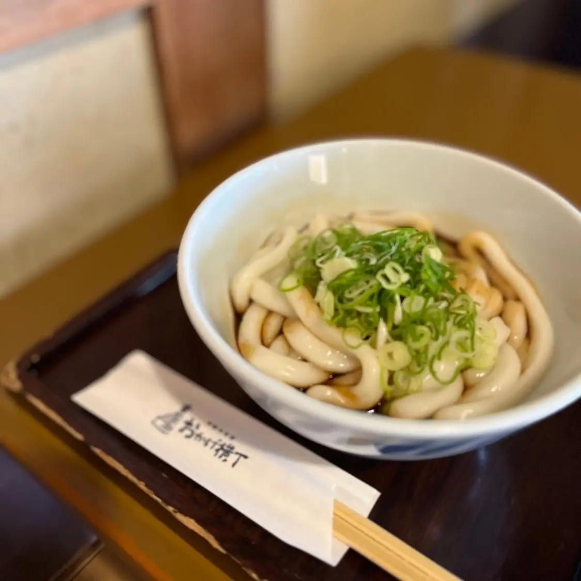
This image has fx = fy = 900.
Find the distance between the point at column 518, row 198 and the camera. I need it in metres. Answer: 0.388
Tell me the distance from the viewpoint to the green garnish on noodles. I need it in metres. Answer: 0.349
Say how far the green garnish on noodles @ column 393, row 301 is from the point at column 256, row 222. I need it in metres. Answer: 0.084
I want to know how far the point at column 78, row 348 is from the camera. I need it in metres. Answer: 0.407
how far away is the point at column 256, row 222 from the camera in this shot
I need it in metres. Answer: 0.402
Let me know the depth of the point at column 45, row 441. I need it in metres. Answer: 0.377
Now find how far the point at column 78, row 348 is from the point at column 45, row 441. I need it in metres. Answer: 0.048
